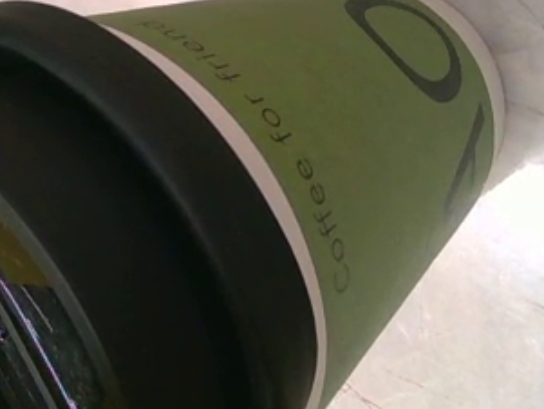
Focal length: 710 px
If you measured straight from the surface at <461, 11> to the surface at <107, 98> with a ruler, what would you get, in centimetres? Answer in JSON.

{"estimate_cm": 10.8}

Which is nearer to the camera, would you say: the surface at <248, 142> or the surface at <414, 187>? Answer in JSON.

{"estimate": "surface at <248, 142>"}

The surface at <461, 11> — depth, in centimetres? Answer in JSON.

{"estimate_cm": 16.1}

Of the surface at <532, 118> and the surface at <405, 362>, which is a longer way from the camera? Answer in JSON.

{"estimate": "surface at <405, 362>"}

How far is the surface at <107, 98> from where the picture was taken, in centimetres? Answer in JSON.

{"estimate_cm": 7.6}

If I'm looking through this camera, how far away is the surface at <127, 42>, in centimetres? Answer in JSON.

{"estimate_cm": 8.3}

